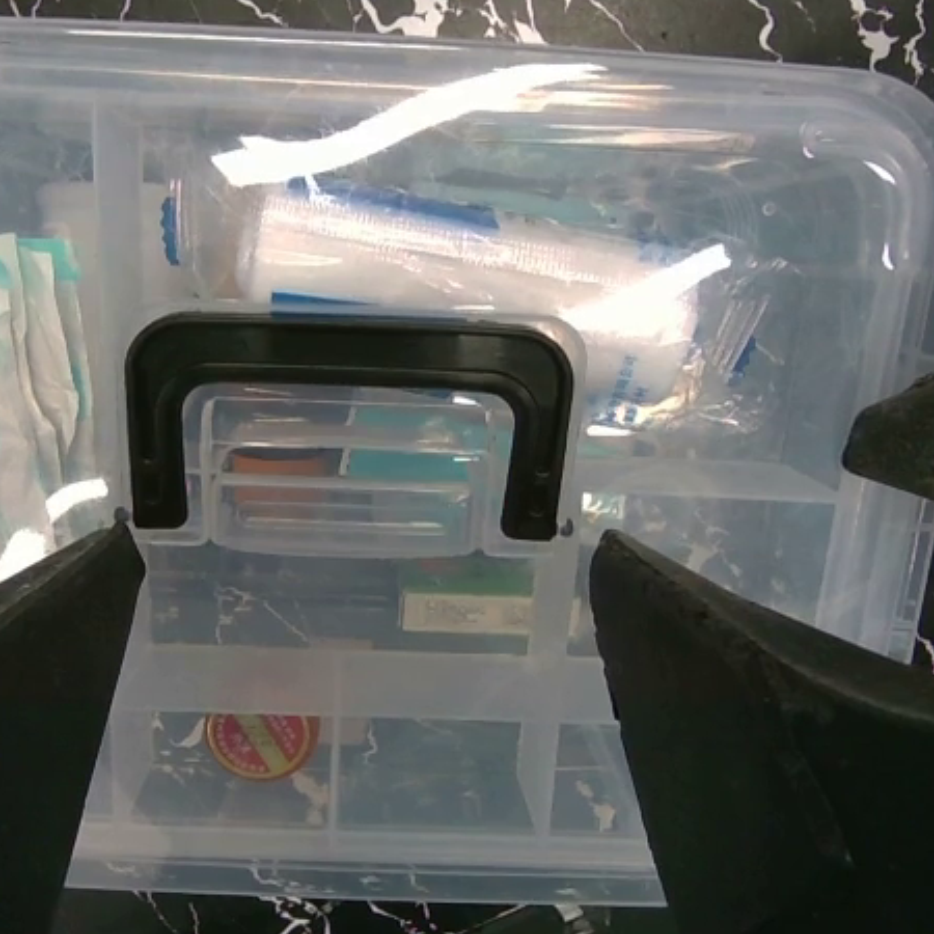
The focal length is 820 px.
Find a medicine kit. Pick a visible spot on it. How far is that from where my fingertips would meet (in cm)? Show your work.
Where the fingertips would meet: pixel (359, 547), depth ~ 14.9 cm
Medicine kit: pixel (380, 318), depth ~ 13.9 cm
Forward = object depth - fingertip depth = 13.9 - 14.9 = -1.0 cm
Right of the fingertips ~ 0.4 cm
Down from the fingertips ~ -4.0 cm
Distance = sqrt(forward**2 + right**2 + down**2) = sqrt((-1.0)**2 + 0.4**2 + (-4.0)**2) = 4.1 cm
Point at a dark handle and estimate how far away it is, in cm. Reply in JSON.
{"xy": [183, 353], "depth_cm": 14.1}
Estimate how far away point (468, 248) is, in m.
0.143
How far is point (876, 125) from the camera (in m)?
0.138
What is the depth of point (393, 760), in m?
0.170
